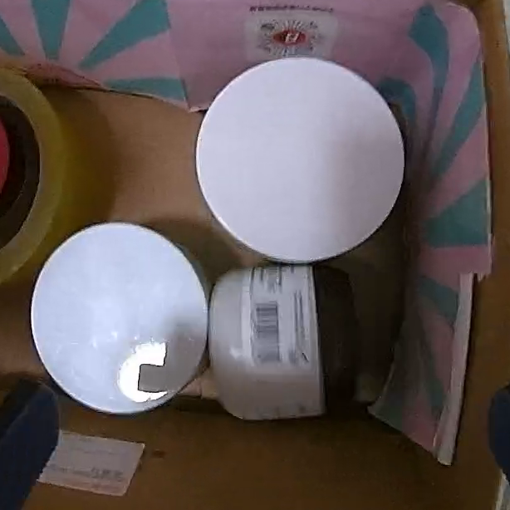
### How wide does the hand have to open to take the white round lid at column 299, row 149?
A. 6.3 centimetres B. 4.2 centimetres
A.

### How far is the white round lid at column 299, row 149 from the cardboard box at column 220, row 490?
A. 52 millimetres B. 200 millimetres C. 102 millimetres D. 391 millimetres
C.

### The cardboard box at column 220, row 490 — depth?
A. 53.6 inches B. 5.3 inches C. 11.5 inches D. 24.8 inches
B.

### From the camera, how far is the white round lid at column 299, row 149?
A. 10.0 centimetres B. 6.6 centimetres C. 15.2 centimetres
C.

